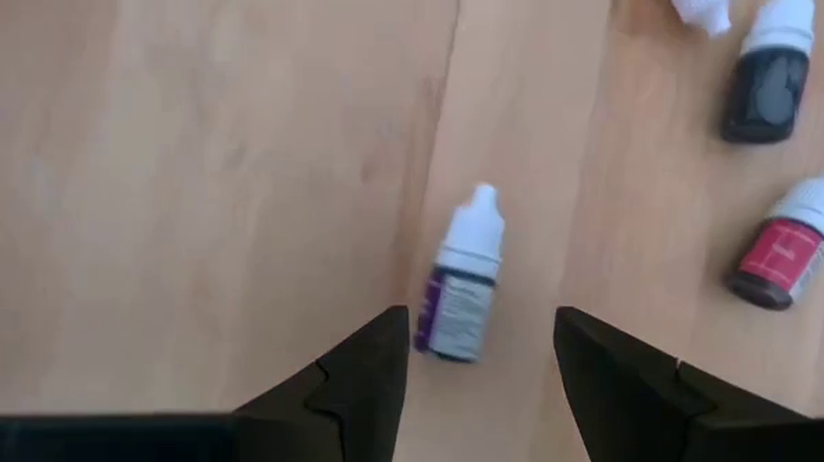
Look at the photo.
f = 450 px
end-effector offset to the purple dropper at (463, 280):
Left: 0.5 cm; up: 0.5 cm; forward: 1.9 cm
